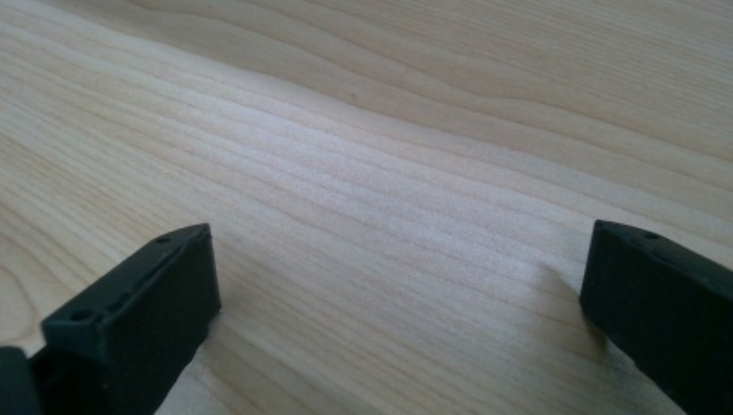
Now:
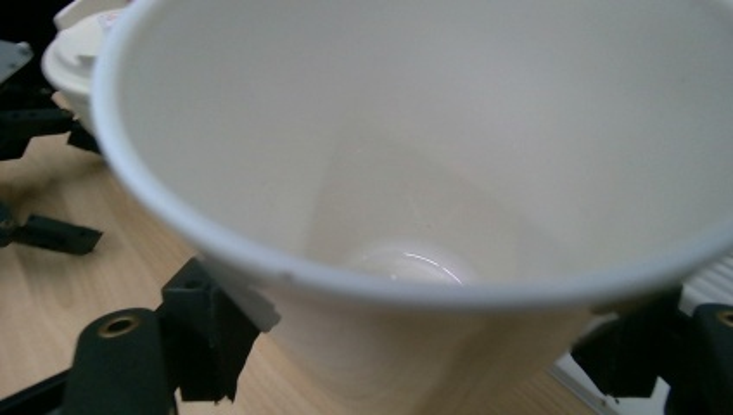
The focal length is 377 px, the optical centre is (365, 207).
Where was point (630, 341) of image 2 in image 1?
out of view
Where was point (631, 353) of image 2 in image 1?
out of view
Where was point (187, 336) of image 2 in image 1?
on the gripper
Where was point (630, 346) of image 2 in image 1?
out of view
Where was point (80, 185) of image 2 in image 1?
out of view
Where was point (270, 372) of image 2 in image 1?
out of view
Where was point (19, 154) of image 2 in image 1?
out of view
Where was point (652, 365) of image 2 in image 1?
moved
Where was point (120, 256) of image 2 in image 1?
out of view
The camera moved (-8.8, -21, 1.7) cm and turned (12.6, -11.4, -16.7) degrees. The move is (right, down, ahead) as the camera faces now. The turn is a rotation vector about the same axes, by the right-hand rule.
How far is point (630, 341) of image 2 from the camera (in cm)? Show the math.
Match in image 1: out of view, so can't triangulate
Estimated depth ≈ 6.9 cm
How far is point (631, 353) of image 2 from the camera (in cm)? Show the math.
Match in image 1: out of view, so can't triangulate
Estimated depth ≈ 6.9 cm
